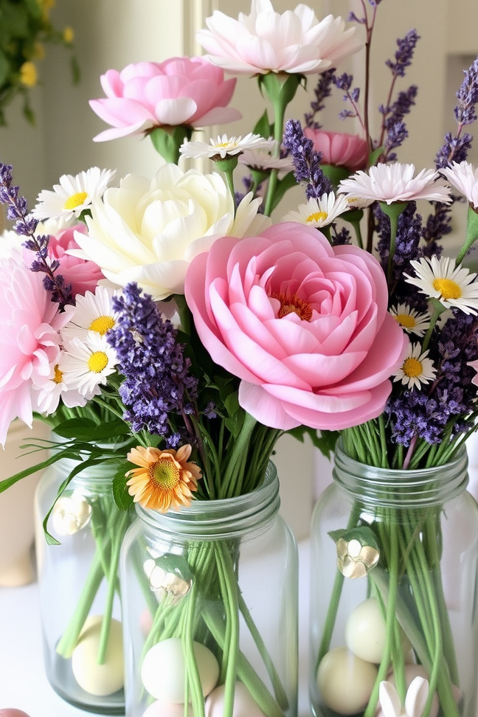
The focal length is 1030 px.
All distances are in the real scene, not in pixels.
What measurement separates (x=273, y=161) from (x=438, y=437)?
19 cm

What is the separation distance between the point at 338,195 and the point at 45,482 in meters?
0.32

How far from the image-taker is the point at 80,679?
29.2 inches

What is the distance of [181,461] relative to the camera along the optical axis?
541 mm

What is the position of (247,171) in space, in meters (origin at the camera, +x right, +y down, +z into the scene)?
(0.01, -0.16, 0.85)

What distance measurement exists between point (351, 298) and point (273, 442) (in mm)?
139

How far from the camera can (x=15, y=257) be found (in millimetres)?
599

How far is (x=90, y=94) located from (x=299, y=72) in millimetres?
452

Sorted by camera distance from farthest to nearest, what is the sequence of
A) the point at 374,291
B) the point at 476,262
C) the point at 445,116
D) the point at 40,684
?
the point at 445,116, the point at 476,262, the point at 40,684, the point at 374,291

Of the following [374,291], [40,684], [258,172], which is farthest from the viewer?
[40,684]

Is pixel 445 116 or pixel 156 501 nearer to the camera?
pixel 156 501

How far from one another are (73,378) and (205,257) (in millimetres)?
95

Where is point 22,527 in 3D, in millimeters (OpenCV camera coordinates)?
(-185, 145, 893)

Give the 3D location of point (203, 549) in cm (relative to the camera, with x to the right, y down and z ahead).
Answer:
(-2, 11, 61)

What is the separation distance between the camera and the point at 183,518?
1.96 ft

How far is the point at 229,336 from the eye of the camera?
496mm

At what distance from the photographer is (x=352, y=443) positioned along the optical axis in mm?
651

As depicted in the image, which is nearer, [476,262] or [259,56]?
[259,56]

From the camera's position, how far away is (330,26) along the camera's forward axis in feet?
1.92

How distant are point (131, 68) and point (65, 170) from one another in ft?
1.60

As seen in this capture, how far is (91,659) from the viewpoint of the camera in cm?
74

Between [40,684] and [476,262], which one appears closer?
[40,684]

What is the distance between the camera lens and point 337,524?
26.4 inches
